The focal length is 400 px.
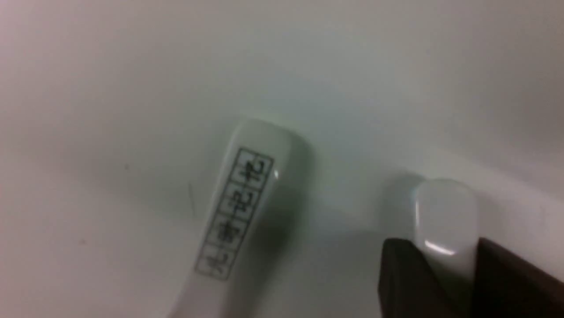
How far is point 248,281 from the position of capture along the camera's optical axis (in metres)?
0.13

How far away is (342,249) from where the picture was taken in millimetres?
133

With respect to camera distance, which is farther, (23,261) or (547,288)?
(23,261)

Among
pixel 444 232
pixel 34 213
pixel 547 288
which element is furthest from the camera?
pixel 34 213

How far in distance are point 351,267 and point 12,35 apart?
128 millimetres

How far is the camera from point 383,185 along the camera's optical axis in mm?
130

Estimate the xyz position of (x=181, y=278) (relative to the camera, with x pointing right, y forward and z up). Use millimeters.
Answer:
(-36, 132, -37)

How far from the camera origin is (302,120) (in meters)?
0.13

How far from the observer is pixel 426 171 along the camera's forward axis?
0.425ft

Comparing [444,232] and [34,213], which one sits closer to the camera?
[444,232]

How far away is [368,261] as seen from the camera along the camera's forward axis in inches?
5.27

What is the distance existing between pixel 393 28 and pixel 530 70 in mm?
45

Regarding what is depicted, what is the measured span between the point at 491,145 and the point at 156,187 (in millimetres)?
108

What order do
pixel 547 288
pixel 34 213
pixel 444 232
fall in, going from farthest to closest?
1. pixel 34 213
2. pixel 444 232
3. pixel 547 288

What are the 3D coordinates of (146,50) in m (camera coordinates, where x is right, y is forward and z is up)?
(-0.044, 0.122, 0.035)

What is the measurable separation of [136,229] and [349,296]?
74mm

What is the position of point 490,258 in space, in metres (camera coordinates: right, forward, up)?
(0.048, 0.097, -0.022)

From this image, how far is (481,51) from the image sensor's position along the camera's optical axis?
124 mm

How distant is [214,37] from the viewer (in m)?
0.12

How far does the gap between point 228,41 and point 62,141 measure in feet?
0.20

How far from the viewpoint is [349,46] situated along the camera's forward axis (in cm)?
12.3

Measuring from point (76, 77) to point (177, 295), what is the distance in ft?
0.25
